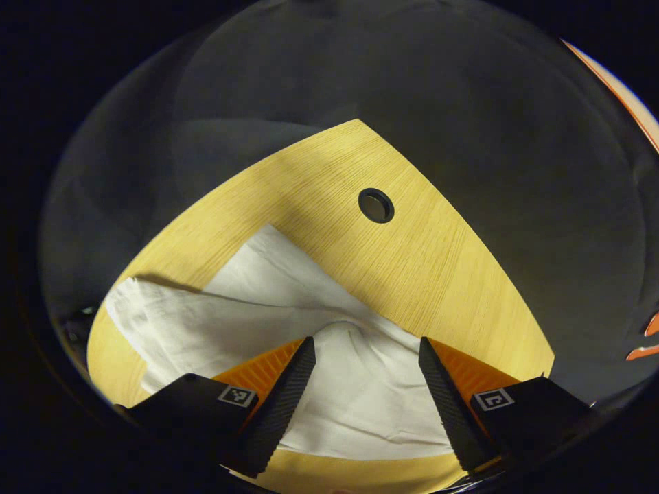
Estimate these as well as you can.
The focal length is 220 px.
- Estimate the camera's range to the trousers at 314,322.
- 0.222 m
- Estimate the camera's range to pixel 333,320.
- 0.229 m
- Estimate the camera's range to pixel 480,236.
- 0.365 m
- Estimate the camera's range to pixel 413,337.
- 0.250 m
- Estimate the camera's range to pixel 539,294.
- 0.328 m
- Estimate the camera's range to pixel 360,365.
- 0.221 m
